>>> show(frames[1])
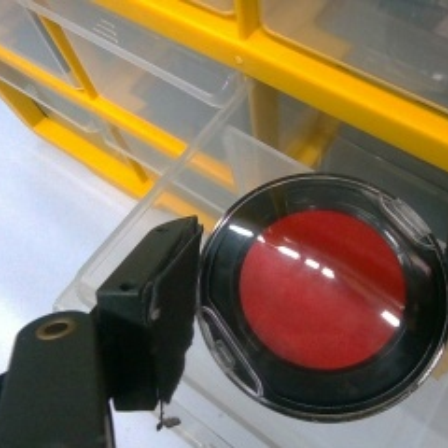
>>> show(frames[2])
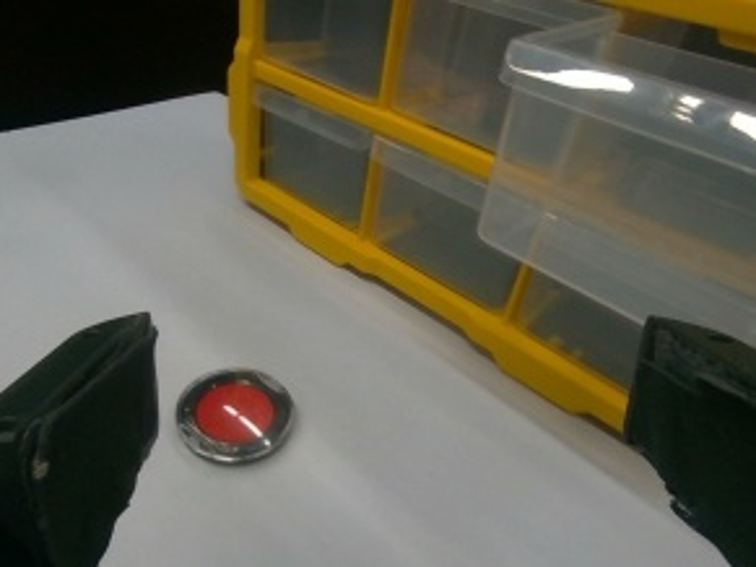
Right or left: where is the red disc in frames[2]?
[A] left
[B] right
[A] left
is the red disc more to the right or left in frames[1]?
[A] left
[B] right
[B] right
